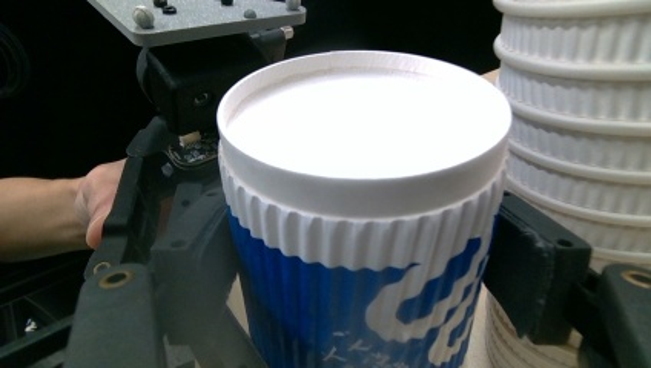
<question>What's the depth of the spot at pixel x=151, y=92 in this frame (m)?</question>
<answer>roughly 0.135 m</answer>
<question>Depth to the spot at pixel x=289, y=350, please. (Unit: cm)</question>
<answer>roughly 6.9 cm</answer>
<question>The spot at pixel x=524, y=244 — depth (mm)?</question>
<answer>roughly 74 mm</answer>
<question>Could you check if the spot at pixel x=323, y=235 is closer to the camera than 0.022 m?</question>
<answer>nope</answer>
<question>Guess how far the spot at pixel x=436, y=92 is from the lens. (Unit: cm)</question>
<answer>roughly 7.0 cm</answer>
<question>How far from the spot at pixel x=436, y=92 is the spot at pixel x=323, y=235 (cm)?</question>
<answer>roughly 4.0 cm</answer>
